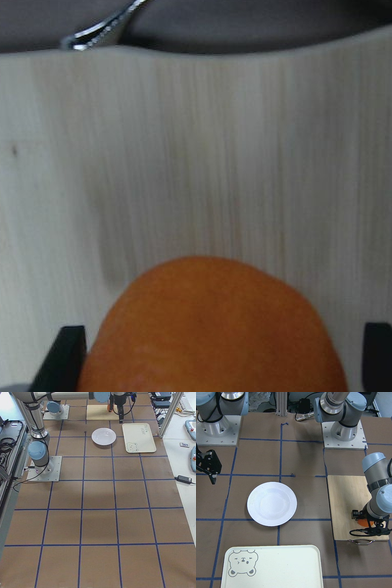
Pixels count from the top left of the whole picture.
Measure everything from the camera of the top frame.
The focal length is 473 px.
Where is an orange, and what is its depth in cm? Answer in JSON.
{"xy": [210, 347], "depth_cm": 11.9}
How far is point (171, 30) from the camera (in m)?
0.144
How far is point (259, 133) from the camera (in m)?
0.145
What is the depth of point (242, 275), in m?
0.147
